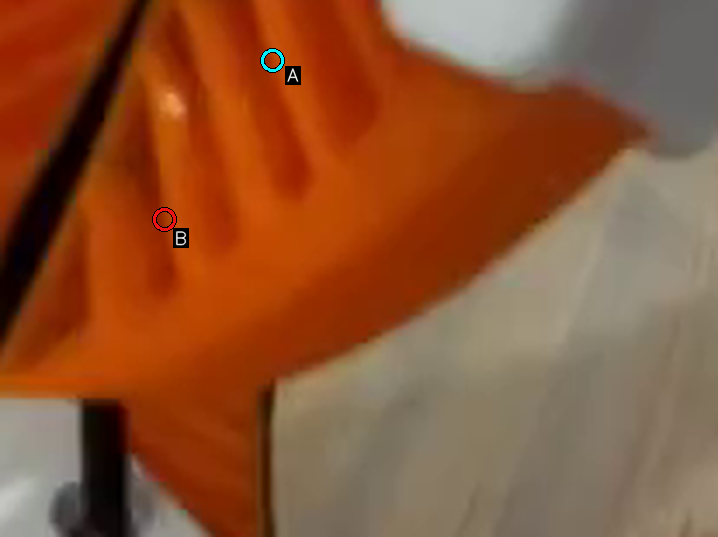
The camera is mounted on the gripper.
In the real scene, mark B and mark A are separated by 1.9 centimetres, point to point.
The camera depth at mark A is 12.2 centimetres.
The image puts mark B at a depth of 12.6 centimetres.
